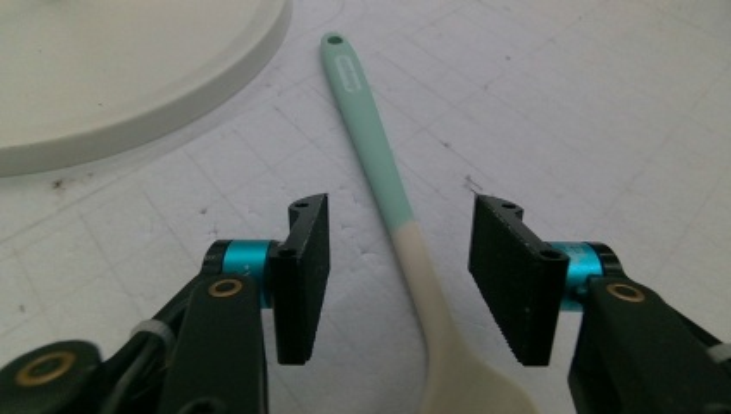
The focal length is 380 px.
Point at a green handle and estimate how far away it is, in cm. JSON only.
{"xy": [343, 71], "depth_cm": 16.2}
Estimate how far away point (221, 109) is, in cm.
15.3
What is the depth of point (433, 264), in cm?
12.2
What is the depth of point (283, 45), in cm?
17.8
